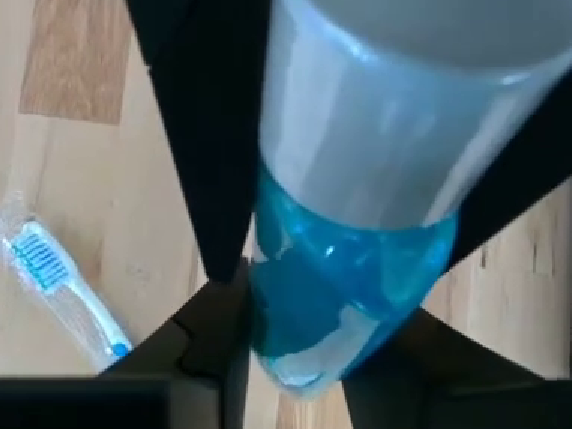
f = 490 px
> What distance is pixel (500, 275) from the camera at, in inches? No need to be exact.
It's about 10in away.
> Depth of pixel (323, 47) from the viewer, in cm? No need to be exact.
Around 4cm.
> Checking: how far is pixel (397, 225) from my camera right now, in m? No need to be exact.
Roughly 0.06m.
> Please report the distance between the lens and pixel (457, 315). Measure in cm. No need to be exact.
It's 24cm away.
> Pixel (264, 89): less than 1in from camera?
No
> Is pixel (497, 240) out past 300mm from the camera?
No
